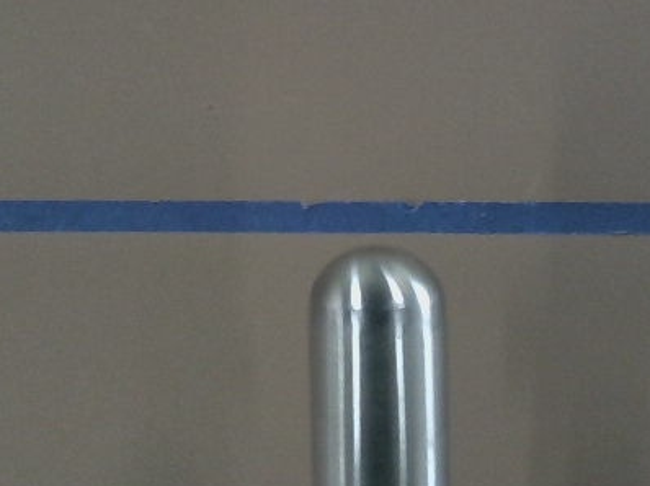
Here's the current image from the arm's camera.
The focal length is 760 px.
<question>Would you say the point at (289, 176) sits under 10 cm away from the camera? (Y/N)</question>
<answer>N.</answer>
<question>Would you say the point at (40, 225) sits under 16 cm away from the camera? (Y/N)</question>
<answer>N.</answer>
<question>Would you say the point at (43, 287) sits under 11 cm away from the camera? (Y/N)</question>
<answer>N.</answer>
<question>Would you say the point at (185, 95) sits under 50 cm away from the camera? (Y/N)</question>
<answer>Y.</answer>
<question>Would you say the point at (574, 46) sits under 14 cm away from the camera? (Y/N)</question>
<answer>N.</answer>
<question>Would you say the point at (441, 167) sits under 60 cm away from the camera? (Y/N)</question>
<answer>Y.</answer>
